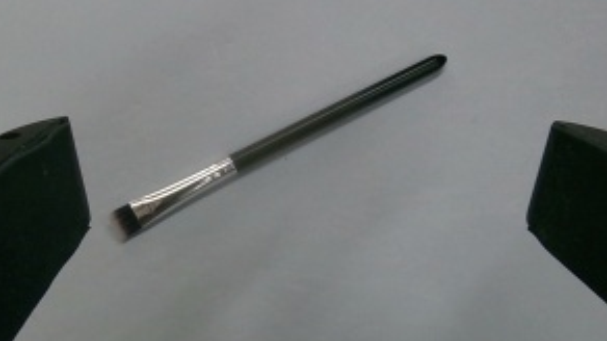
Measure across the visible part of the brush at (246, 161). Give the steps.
Real size ≈ 14.7 cm
Opposite edges: (116, 227), (443, 63)
Size in pixels = √((443 − 116)² + (227 − 63)²) = 366 px
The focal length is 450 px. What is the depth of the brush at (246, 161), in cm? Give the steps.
Depth = focal length × real size ÷ size in pixels = 450 × 14.7 ÷ 366 = 18.1 cm
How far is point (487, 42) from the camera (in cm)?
19.9
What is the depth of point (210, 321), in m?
0.153
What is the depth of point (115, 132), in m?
0.176
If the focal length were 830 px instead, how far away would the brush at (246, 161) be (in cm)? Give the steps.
Depth = focal length × real size ÷ size in pixels = 830 × 14.7 ÷ 366 = 33.3 cm
